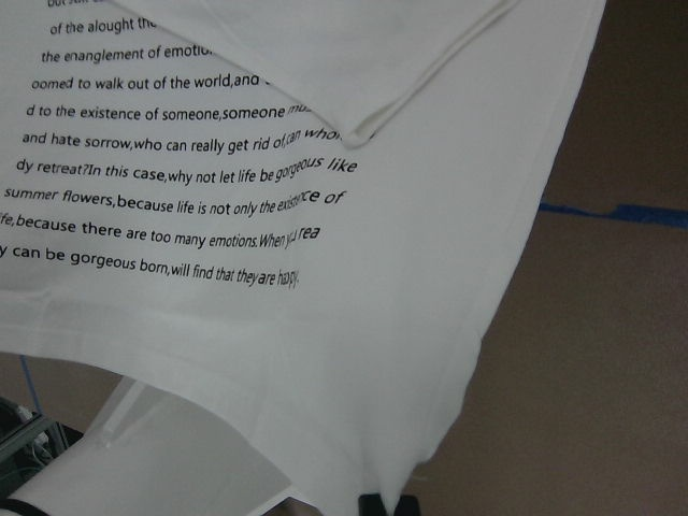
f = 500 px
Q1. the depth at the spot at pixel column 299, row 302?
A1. 227 mm

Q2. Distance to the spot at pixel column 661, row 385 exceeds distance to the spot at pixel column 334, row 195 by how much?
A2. 88 mm

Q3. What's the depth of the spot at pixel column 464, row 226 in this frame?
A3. 214 mm

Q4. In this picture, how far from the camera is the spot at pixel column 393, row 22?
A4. 232 mm

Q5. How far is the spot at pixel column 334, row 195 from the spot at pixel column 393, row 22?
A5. 86 mm

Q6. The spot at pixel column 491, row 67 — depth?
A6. 224 mm

